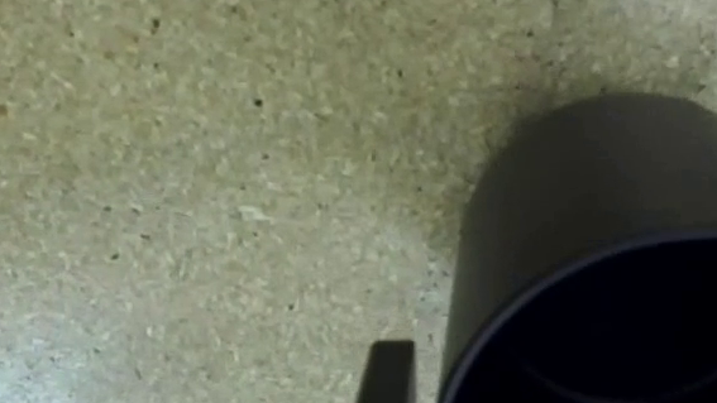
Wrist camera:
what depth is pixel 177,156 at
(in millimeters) Roughly 233 mm.
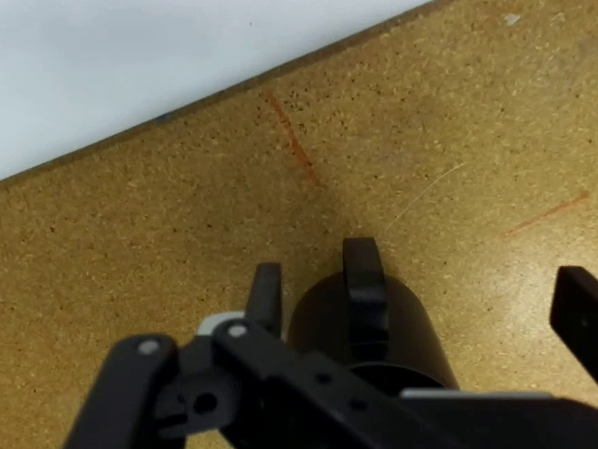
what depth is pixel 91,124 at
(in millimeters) Roughly 256 mm.
